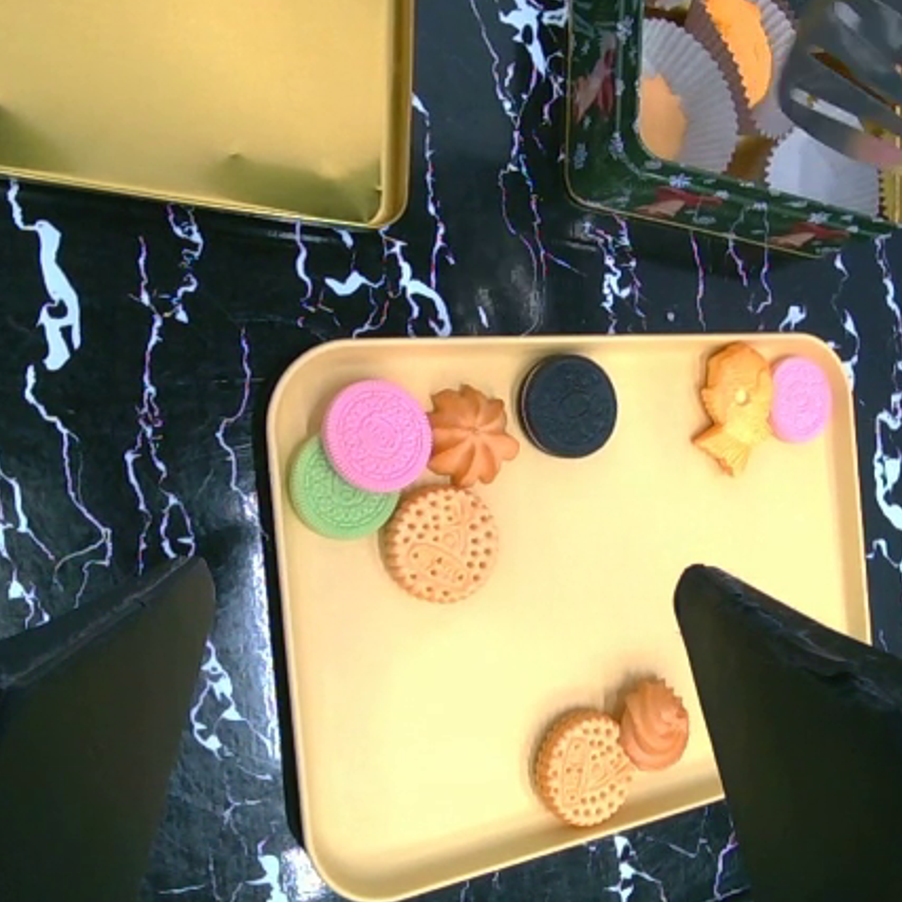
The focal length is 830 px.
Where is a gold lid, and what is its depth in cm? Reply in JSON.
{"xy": [157, 66], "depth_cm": 30.2}
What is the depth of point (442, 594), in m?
0.333
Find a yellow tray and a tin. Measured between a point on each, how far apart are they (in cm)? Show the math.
Yellow tray: at (410, 784), depth ≈ 33.6 cm
Tin: at (727, 203), depth ≈ 36.9 cm
Offset across the image ≈ 28.6 cm
Depth offset = 36.9 - 33.6 = 3.3 cm
Distance = √(offset across the image² + depth offset²) = √(28.6² + 3.3²) = 28.8 cm
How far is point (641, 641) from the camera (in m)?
0.385
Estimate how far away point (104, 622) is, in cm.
10.7
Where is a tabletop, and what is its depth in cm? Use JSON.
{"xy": [30, 446], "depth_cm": 28.4}
